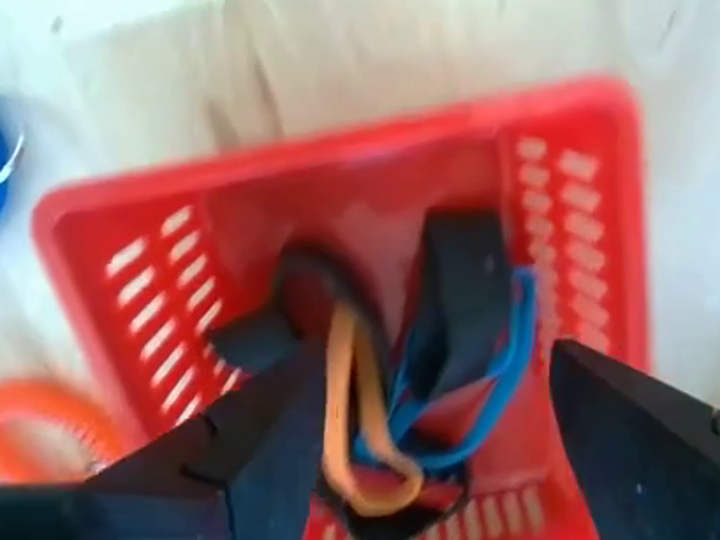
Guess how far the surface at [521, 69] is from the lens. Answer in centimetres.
14.9 centimetres
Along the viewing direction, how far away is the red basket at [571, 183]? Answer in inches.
4.9 inches
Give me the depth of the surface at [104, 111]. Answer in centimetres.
15.6 centimetres
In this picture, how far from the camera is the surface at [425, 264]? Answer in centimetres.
15.9 centimetres
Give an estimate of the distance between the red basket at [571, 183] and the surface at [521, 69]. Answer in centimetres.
4.2 centimetres
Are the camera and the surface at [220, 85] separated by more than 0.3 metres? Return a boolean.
false
